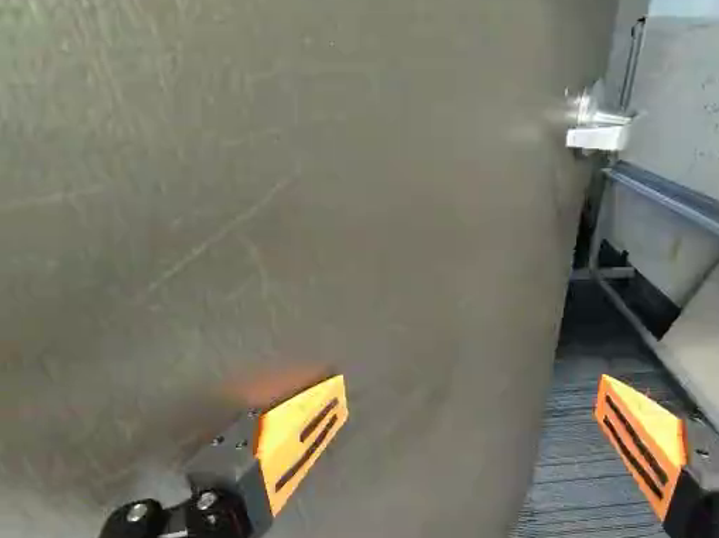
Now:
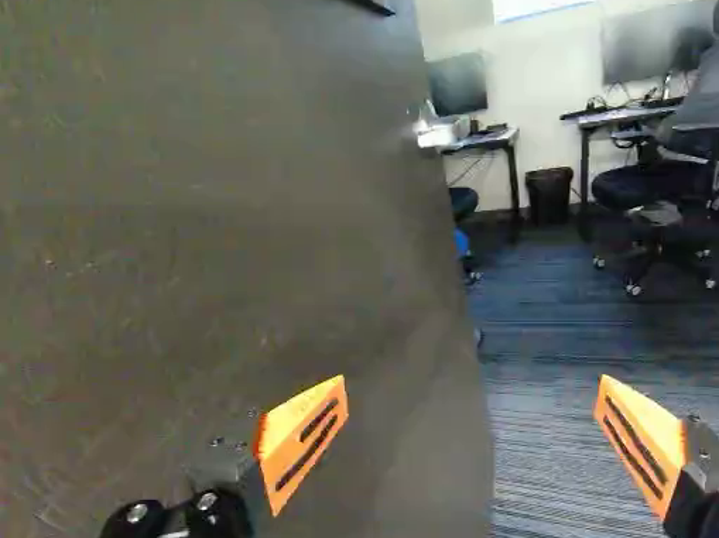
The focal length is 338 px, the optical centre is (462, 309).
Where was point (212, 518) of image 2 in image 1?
on the gripper
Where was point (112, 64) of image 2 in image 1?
out of view
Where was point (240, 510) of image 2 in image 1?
on the gripper
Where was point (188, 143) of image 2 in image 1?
out of view
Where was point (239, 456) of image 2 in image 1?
on the gripper
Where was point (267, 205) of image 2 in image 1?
out of view
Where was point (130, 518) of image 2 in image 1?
on the gripper
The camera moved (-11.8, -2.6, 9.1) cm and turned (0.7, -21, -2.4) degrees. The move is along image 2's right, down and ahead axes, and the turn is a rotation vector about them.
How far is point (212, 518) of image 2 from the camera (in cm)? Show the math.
Match in image 1: it moves with the camera, so can't triangulate
Depth by eye ~ 9.9 cm
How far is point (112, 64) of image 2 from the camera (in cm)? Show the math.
Match in image 1: out of view, so can't triangulate
Depth by eye ~ 14.4 cm
